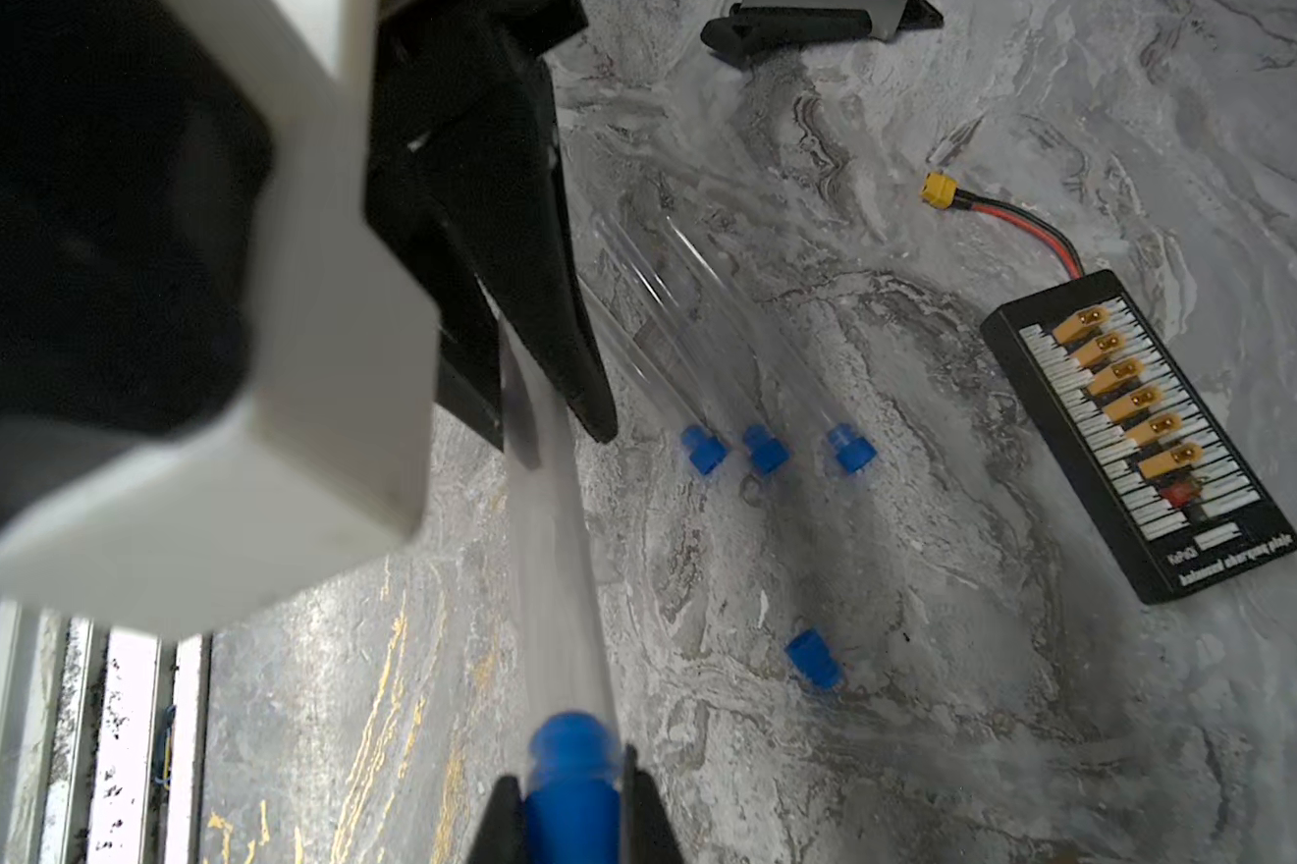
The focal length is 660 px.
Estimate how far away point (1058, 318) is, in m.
0.331
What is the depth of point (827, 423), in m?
0.326
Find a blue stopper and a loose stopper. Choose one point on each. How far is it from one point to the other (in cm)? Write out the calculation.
Blue stopper: at (572, 834), depth ~ 8.2 cm
Loose stopper: at (813, 659), depth ~ 27.5 cm
Gap in the image plane ~ 10.3 cm
Depth gap = 27.5 - 8.2 = 19.3 cm
Distance = sqrt(gap in the image plane**2 + depth gap**2) = sqrt(10.3**2 + 19.3**2) = 21.9 cm
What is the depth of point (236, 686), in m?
0.278
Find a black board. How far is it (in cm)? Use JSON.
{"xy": [1135, 433], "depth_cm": 30.8}
